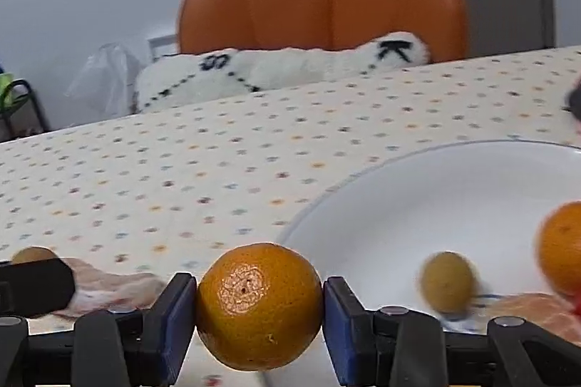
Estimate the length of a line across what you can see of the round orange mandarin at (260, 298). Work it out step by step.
Actual span ≈ 3.2 cm
Endpoints: (260, 244), (260, 371)
Span in the image = 371 − 244 = 127 px
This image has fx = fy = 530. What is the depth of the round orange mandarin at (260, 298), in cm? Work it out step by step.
Distance from the camera = focal length × actual span ÷ span in the image = 530 × 3.2 ÷ 127 = 13.4 cm
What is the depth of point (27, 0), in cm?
173.8
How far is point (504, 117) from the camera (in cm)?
36.9
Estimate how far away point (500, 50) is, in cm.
168.6
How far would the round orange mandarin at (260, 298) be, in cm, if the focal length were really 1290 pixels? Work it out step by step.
Distance from the camera = focal length × actual span ÷ span in the image = 1290 × 3.2 ÷ 127 = 32.5 cm
